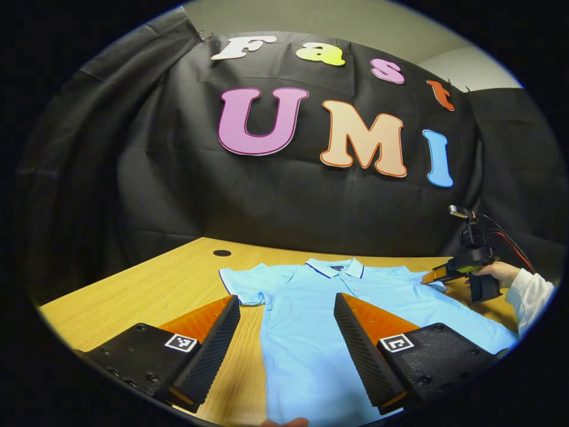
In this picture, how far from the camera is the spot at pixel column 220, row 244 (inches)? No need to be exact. 24in
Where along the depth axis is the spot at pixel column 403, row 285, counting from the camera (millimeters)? 343mm
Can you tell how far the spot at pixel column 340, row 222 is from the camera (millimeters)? 608mm
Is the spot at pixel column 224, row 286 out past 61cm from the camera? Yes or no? no
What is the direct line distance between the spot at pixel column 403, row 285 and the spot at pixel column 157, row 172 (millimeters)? 873mm
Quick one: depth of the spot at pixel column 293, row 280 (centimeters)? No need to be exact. 38cm
